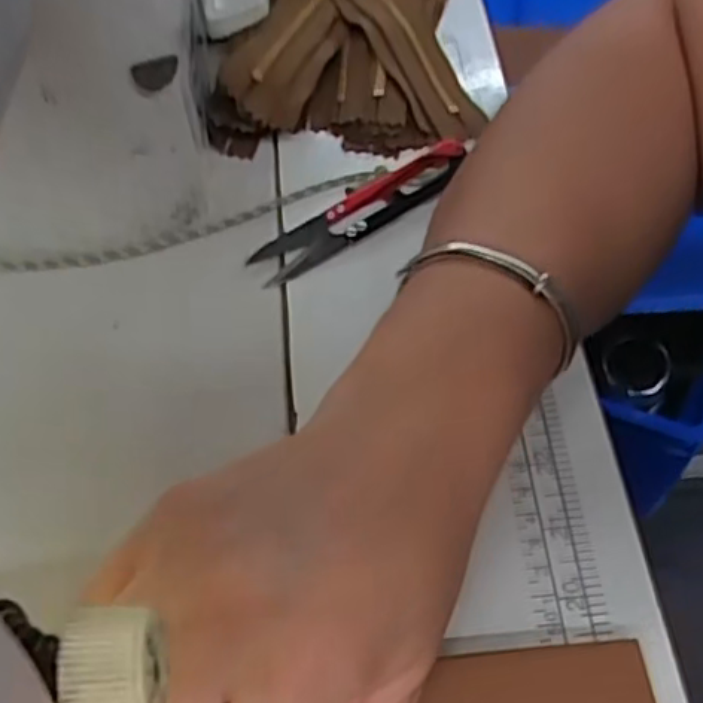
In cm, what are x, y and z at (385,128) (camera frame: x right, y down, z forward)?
(1.5, -9.6, 40.0)

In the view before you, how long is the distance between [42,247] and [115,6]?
0.096 m

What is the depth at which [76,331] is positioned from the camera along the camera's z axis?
0.330 meters

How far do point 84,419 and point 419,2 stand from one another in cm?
29.3

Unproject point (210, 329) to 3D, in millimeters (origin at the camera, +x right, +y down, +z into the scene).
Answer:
(-55, -7, 340)

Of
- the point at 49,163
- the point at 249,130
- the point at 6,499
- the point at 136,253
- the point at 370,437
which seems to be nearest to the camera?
the point at 370,437

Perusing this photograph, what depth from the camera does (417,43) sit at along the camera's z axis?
0.447 m

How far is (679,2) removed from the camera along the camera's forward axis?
0.328 metres

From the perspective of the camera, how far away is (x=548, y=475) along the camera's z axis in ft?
0.934

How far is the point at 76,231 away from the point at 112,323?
0.042 m

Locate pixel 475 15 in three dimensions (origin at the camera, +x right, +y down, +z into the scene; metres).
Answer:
(0.067, -0.175, 0.492)

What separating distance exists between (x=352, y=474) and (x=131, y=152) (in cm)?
17.5

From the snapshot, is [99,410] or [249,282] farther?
[249,282]

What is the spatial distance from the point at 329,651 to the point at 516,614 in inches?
3.53

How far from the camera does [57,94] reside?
31.1cm

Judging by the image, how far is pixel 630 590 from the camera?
255 mm

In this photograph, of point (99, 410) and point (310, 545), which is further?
point (99, 410)

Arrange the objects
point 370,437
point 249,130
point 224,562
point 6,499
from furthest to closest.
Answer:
point 249,130
point 6,499
point 370,437
point 224,562

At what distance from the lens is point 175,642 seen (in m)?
0.189

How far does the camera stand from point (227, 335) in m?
0.340

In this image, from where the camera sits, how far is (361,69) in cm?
42.4

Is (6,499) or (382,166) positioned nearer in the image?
(6,499)

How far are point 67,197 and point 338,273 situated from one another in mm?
107
